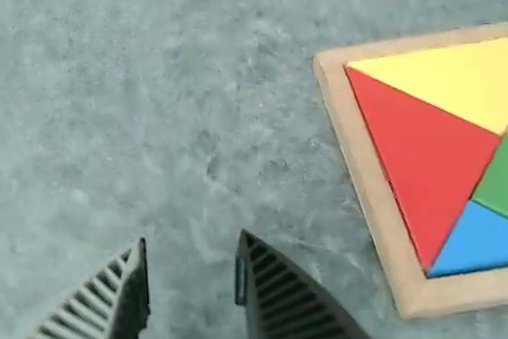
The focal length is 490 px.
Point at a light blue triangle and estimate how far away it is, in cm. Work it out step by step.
Position in the image: (486, 240)
Endpoints: (481, 206), (490, 267)
Size in the image = sqrt((490 - 481)^2 + (267 - 206)^2) = 62 px
Real size ≈ 2.2 cm
Distance from the camera = focal length * real size / size in the image = 490 * 2.2 / 62 = 17.4 cm
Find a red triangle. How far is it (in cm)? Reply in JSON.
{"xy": [435, 154], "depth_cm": 18.8}
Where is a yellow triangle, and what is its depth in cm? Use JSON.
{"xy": [478, 81], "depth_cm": 21.0}
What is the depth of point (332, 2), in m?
0.24
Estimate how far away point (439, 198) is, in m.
0.18
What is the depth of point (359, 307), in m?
0.17
